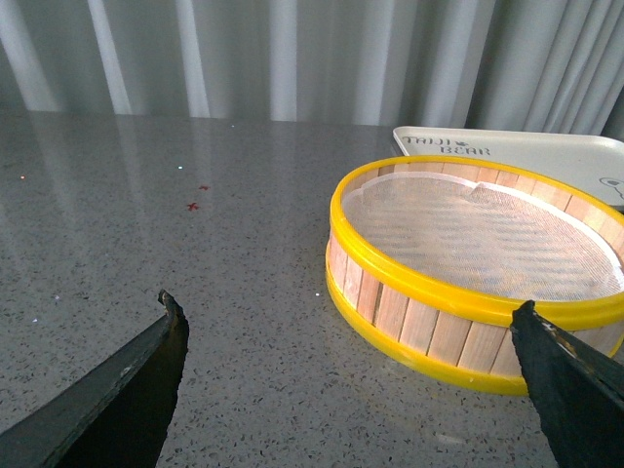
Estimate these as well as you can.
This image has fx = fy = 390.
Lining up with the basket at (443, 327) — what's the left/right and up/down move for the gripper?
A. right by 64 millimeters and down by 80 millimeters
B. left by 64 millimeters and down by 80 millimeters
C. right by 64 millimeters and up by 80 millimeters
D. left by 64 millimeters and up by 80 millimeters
A
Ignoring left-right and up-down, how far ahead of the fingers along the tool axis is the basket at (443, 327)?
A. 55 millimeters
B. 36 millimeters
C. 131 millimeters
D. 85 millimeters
D
